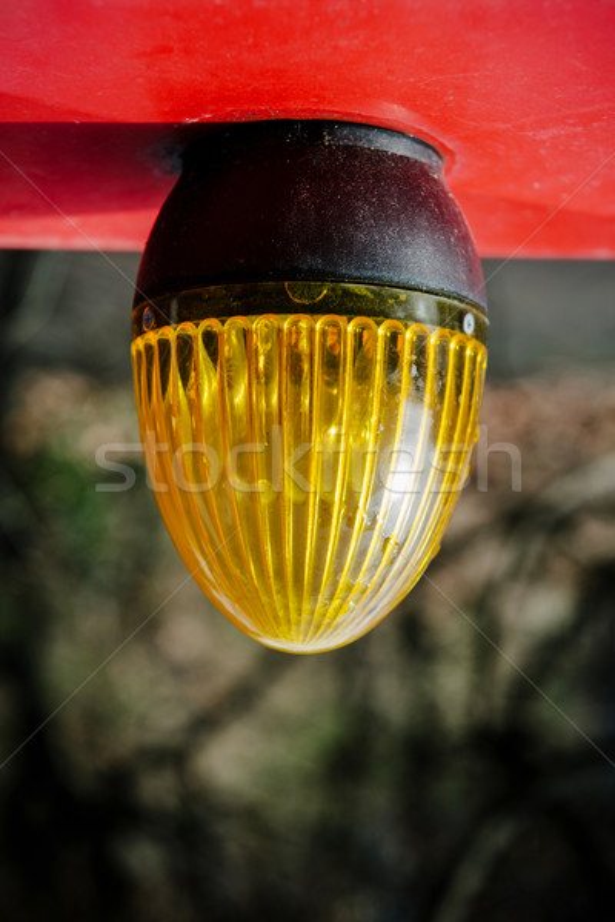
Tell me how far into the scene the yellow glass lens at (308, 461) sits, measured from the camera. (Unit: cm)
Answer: 34.6 centimeters
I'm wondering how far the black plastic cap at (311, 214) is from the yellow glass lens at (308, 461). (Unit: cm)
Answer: 6.5 centimeters
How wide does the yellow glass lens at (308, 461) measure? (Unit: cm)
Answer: 9.1 centimeters
